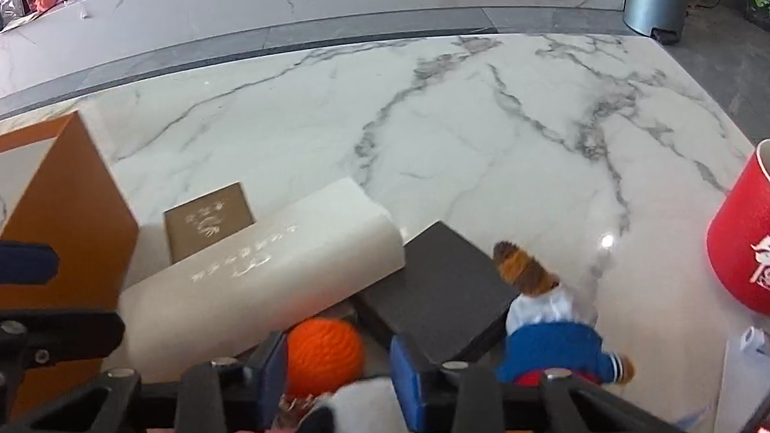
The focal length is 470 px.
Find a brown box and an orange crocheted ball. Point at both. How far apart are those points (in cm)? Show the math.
Brown box: pixel (208, 226), depth ≈ 28.9 cm
Orange crocheted ball: pixel (324, 354), depth ≈ 21.8 cm
Offset across the image ≈ 9.8 cm
Depth offset = 28.9 − 21.8 = 7.1 cm
Distance = √(offset across the image² + depth offset²) = √(9.8² + 7.1²) = 12.1 cm
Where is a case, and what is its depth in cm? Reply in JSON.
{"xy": [262, 279], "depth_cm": 23.7}
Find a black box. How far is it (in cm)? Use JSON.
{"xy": [437, 298], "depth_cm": 24.1}
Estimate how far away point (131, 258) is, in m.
0.34
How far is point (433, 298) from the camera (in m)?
0.24
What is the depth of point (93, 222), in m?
0.30
